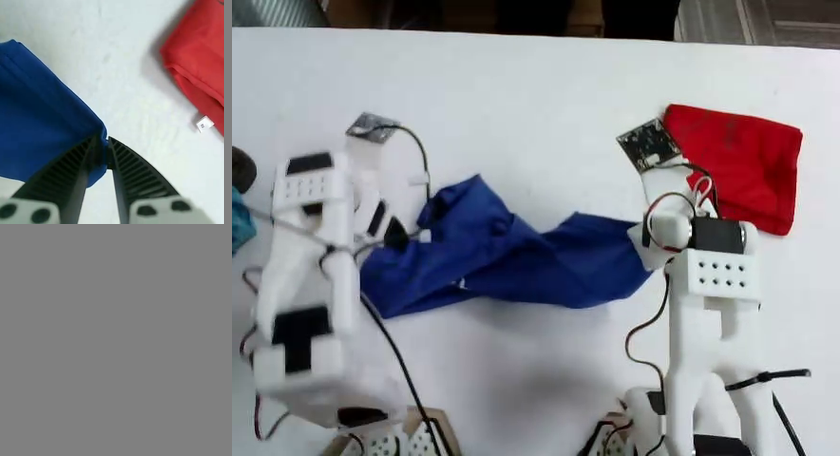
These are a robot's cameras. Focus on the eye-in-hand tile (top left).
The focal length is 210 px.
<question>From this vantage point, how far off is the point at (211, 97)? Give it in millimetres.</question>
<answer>206 mm.</answer>
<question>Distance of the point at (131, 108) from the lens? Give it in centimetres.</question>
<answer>21.4 cm.</answer>
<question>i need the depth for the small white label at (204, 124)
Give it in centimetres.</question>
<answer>22.3 cm.</answer>
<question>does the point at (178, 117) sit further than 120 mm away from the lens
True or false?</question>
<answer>True.</answer>
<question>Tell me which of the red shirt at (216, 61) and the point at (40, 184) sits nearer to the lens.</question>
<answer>The point at (40, 184).</answer>
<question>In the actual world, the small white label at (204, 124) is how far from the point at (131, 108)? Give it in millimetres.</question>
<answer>81 mm.</answer>
